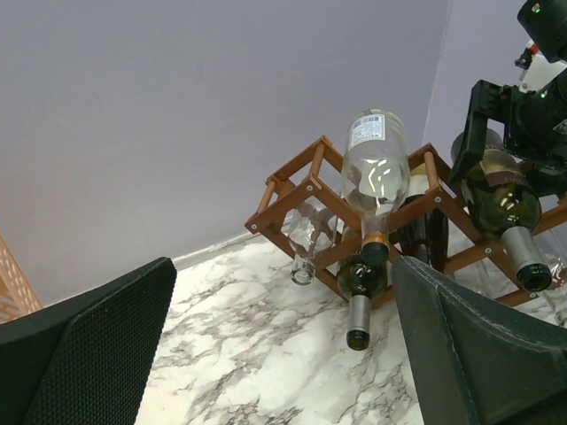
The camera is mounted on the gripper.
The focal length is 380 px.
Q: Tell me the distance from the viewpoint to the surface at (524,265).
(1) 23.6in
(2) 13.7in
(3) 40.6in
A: 2
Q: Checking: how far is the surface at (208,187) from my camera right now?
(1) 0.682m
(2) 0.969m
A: 1
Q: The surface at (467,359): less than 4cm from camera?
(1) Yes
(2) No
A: 2
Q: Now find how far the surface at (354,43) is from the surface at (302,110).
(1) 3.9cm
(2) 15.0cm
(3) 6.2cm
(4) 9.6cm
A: 2
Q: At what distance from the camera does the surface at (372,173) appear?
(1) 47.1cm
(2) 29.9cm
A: 1
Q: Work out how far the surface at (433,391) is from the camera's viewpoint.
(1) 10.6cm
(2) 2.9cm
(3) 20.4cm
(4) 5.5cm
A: 1
